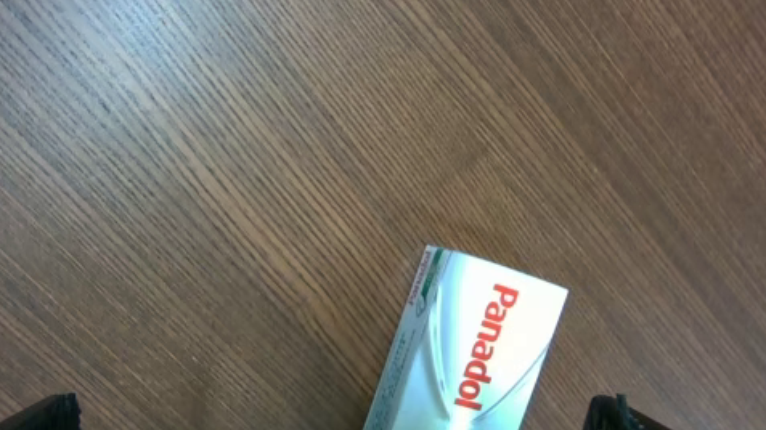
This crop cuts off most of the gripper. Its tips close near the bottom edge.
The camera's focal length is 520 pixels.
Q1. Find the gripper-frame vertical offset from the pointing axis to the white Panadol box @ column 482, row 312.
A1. 3.5 centimetres down.

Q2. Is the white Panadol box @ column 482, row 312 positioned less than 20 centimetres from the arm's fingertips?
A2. Yes.

